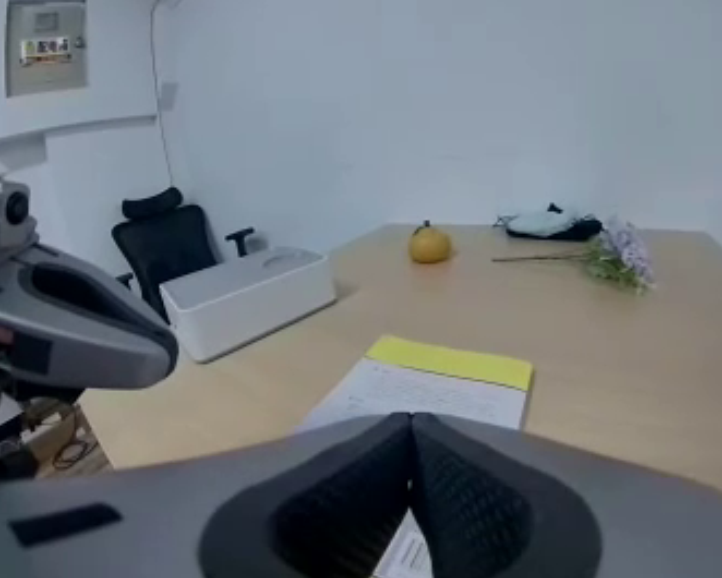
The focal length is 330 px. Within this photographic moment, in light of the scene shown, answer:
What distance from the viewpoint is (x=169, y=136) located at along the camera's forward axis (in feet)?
6.112

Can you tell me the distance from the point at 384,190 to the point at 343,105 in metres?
0.351

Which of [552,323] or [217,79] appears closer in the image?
[552,323]

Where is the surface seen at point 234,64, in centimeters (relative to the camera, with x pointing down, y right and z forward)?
(-103.3, -63.2, 133.6)

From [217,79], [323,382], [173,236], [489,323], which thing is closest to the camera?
[323,382]

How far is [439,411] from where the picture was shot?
0.294 metres

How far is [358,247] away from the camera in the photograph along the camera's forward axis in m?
0.931

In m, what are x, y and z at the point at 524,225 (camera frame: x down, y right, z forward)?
(-0.162, 0.422, 0.774)

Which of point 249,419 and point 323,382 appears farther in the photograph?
point 323,382

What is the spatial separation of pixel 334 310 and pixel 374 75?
2.811 feet

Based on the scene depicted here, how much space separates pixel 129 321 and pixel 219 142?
1.729 metres

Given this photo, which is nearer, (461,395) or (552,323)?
(461,395)

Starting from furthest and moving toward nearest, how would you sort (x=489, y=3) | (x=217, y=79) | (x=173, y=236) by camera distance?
(x=173, y=236) > (x=217, y=79) > (x=489, y=3)

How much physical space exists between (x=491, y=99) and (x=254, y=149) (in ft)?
3.591

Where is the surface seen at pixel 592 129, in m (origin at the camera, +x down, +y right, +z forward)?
(-0.419, 0.601, 0.675)

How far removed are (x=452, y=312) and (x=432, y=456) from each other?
421mm

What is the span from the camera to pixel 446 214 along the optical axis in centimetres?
103.3

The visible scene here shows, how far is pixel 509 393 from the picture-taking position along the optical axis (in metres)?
0.294

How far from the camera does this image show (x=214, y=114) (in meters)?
1.537

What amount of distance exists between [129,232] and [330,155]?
124.5 cm

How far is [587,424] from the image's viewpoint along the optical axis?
0.247 m

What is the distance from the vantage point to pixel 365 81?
1.007 meters

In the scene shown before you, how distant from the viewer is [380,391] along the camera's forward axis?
1.111 feet
